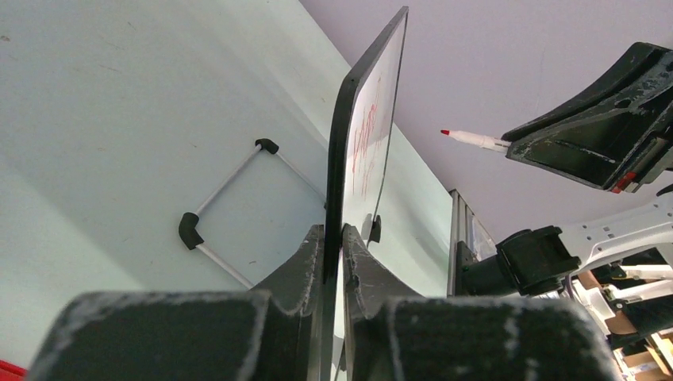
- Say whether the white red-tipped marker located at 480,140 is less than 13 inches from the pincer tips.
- yes
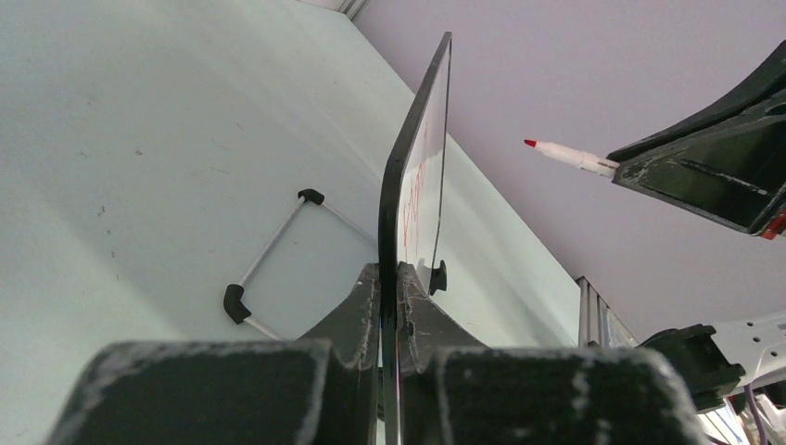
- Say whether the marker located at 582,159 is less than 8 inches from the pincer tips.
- yes
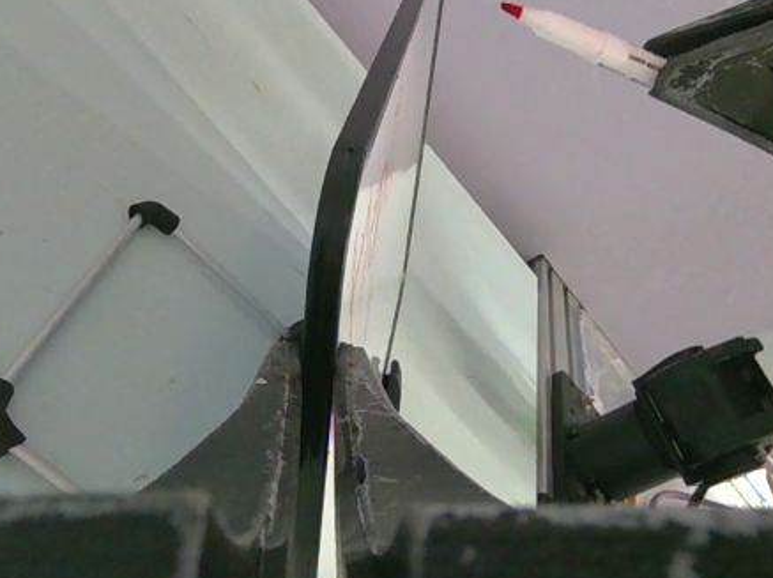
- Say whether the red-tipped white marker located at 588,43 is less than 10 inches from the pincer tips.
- yes
